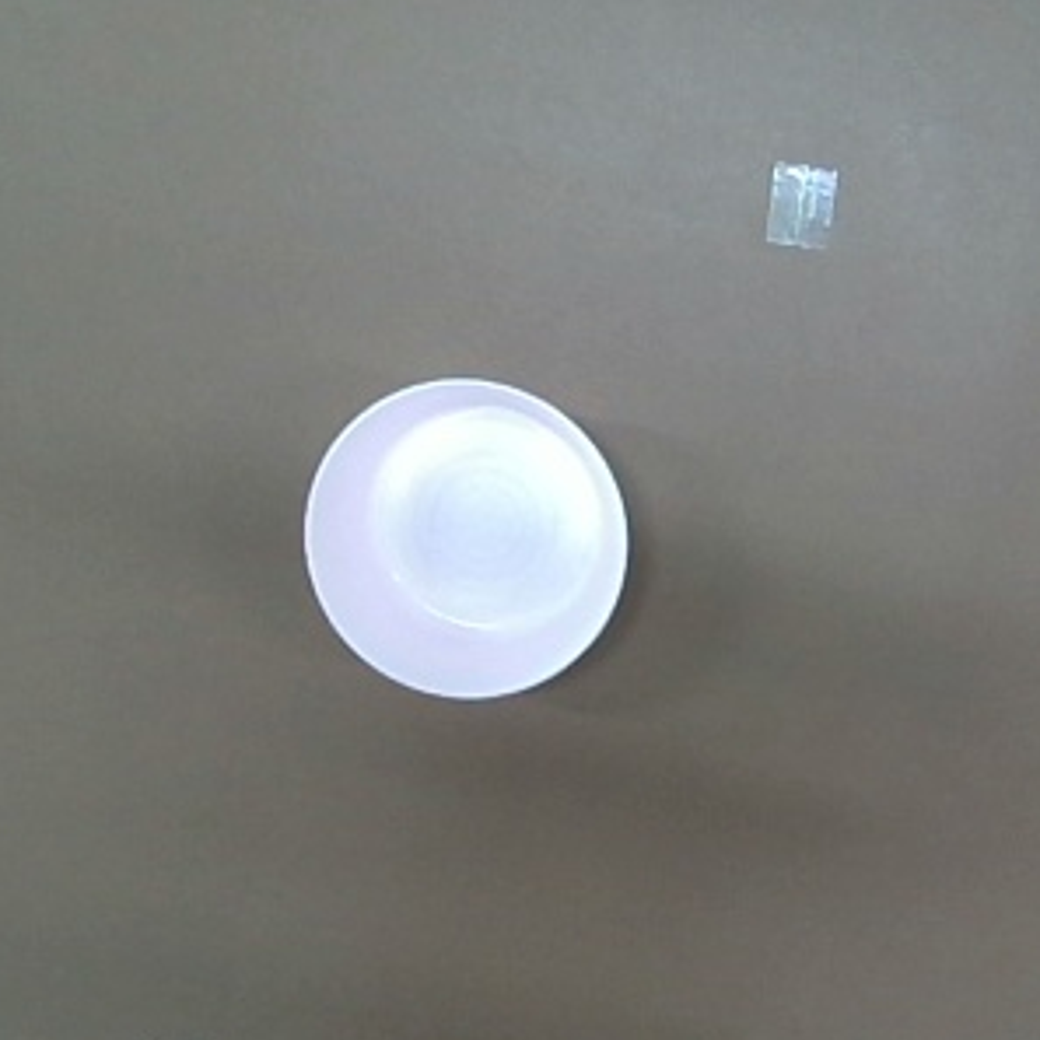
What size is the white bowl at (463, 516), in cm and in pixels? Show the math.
True size ≈ 12.4 cm
Opposite edges: (465, 379), (465, 698)
Size in the image = 698 − 379 = 319 px
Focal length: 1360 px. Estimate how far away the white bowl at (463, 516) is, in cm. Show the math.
Depth = focal length × true size / size in the image = 1360 × 12.4 / 319 = 52.9 cm
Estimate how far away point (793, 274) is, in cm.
52.4
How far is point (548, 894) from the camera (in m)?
0.574
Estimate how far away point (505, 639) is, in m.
0.542
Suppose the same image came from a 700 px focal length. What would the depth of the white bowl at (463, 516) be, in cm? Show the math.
Depth = focal length × true size / size in the image = 700 × 12.4 / 319 = 27.2 cm
